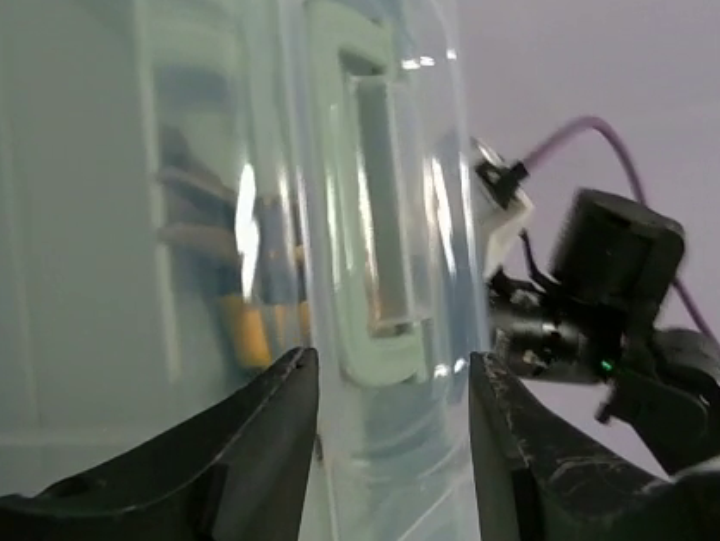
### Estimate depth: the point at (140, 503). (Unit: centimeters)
6.6 centimeters

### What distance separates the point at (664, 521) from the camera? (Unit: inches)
1.5 inches

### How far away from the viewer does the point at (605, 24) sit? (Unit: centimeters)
65.0 centimeters

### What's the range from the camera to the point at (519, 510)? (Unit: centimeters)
7.3 centimeters

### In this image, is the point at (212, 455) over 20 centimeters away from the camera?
No

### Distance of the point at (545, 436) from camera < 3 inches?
No

